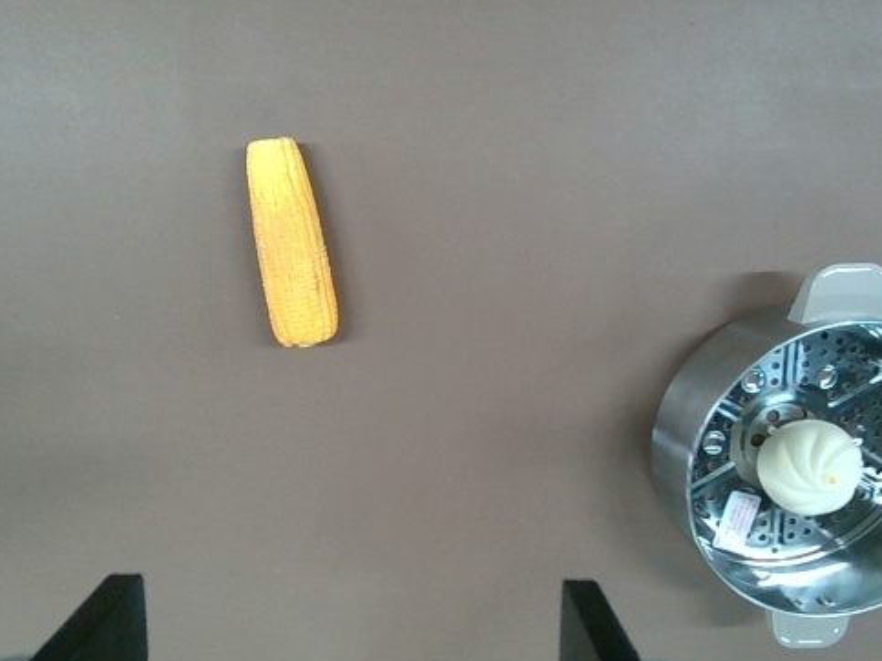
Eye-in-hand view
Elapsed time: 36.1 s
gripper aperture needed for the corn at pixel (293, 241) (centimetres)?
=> ~5.0 cm
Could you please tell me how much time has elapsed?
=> The elapsed time is 36.1 s.
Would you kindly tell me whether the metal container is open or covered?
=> The metal container is open, with no lid on it.
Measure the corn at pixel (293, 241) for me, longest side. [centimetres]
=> ~15.1 cm
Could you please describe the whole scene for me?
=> A yellow ear of corn lies on a plain grey-brown surface on the left. On the right, partly out of view, is a round metal steamer with pale handles and a perforated base, holding a white, swirled, bun-like item. Two dark gripper fingers show at the bottom edge.
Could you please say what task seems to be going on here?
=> It looks as though a gripper may be about to move food items into or out of a steamer, though it isn't holding anything yet.
